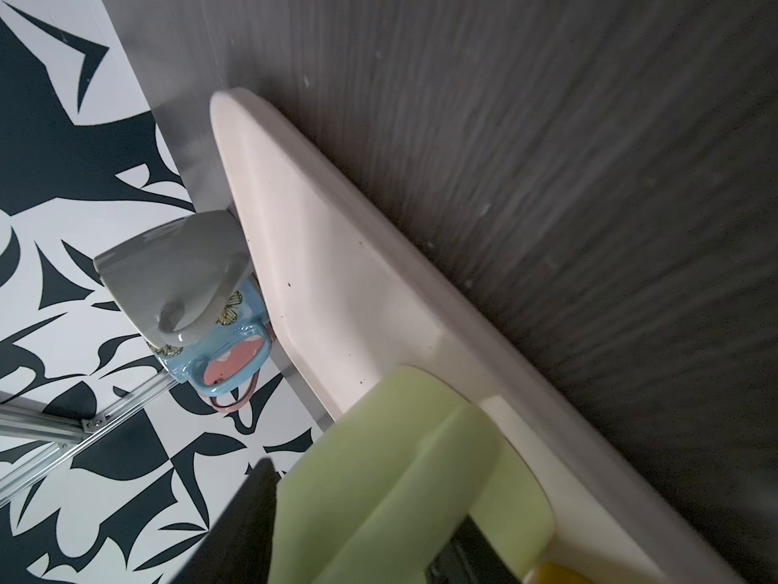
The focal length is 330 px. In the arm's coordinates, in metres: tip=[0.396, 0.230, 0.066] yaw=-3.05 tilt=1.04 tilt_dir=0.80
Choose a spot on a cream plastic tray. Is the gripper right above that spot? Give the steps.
Cream plastic tray: pixel (355, 282)
Spot straight below the gripper: (351, 481)
Offset right in the picture ≈ -0.054 m
Offset up in the picture ≈ -0.008 m, ignoring height (the point only appears above the landing spot because of the viewpoint)
Picture right, in the arm's axes = (cos(yaw), sin(yaw)) = (cos(-3.05), sin(-3.05)) = (-0.996, -0.091)
Picture up, in the arm's axes = (-sin(yaw), cos(yaw)) = (0.091, -0.996)
Move = offset right × picture right + offset up × picture up = -0.054 × (-0.996, -0.091) + (-0.008) × (0.091, -0.996) = (0.053, 0.013) m
New position = tip + move = (0.396, 0.230) + (0.053, 0.013) = (0.449, 0.243) m
Distance to move = √(0.053² + 0.013²) = 0.055 m
Lined up (within 0.02 m)? 0.055 ≥ 0.02, so no
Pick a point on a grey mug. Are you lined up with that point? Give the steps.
Grey mug: pixel (162, 272)
Spot straight below the gripper: (351, 481)
Offset right in the picture ≈ -0.183 m
Offset up in the picture ≈ -0.090 m, ignoring height (the point only appears above the landing spot because of the viewpoint)
Picture right, in the arm's axes = (cos(yaw), sin(yaw)) = (cos(-3.05), sin(-3.05)) = (-0.996, -0.091)
Picture up, in the arm's axes = (-sin(yaw), cos(yaw)) = (0.091, -0.996)
Move = offset right × picture right + offset up × picture up = -0.183 × (-0.996, -0.091) + (-0.090) × (0.091, -0.996) = (0.174, 0.106) m
New position = tip + move = (0.396, 0.230) + (0.174, 0.106) = (0.570, 0.336) m
Distance to move = √(0.174² + 0.106²) = 0.204 m
Lined up (within 0.02 m)? 0.204 ≥ 0.02, so no
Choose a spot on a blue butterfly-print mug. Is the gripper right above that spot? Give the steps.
Blue butterfly-print mug: pixel (227, 367)
Spot straight below the gripper: (351, 481)
Offset right in the picture ≈ -0.151 m
Offset up in the picture ≈ -0.203 m, ignoring height (the point only appears above the landing spot because of the viewpoint)
Picture right, in the arm's axes = (cos(yaw), sin(yaw)) = (cos(-3.05), sin(-3.05)) = (-0.996, -0.091)
Picture up, in the arm's axes = (-sin(yaw), cos(yaw)) = (0.091, -0.996)
Move = offset right × picture right + offset up × picture up = -0.151 × (-0.996, -0.091) + (-0.203) × (0.091, -0.996) = (0.132, 0.216) m
New position = tip + move = (0.396, 0.230) + (0.132, 0.216) = (0.528, 0.446) m
Distance to move = √(0.132² + 0.216²) = 0.253 m
Lined up (within 0.02 m)? 0.253 ≥ 0.02, so no
